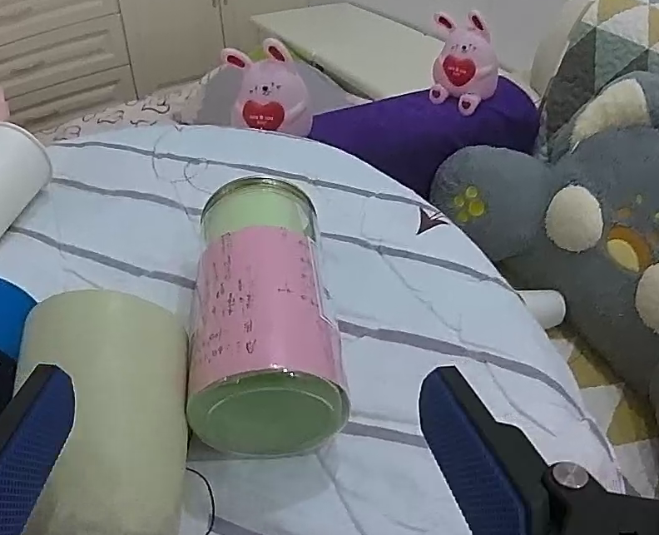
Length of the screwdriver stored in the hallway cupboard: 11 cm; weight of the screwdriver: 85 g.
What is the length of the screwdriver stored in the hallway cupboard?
11 cm

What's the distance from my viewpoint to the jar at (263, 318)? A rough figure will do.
About 0.20 m.

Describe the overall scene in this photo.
A clear cylindrical container with a pink handwritten label and green contents lies on a white cloth with grey stripes, beside a pale yellow-green cylinder. Behind it are two pink bunny figures with red hearts, a purple object and a large grey plush toy. White drawers and cabinets stand in the background.

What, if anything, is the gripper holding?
The gripper isn't holding anything.

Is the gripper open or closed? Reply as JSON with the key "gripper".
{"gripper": "open"}

